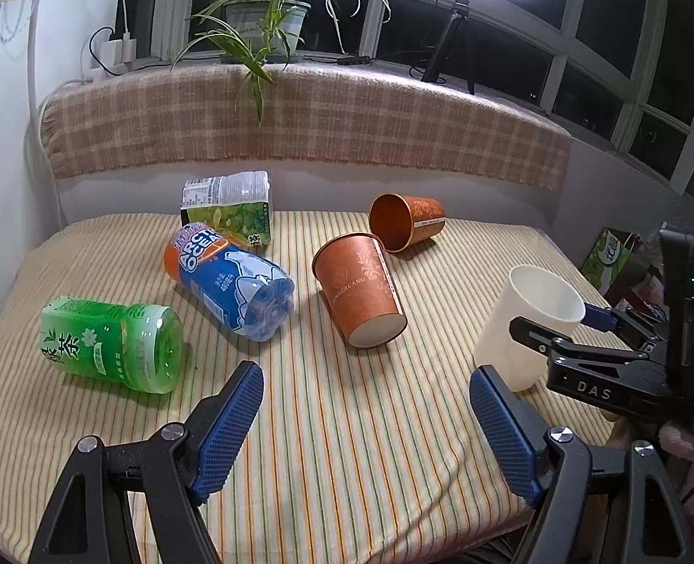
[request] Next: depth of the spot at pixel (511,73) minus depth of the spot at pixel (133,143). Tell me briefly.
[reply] It's 70cm deeper.
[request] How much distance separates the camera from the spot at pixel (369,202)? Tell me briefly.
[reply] The spot at pixel (369,202) sits about 50cm away.
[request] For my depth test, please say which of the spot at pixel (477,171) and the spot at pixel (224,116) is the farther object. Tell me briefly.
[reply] The spot at pixel (477,171) is further.
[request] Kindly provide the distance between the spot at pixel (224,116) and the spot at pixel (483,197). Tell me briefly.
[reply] Around 45cm.
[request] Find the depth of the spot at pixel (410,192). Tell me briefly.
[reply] 50cm or so.
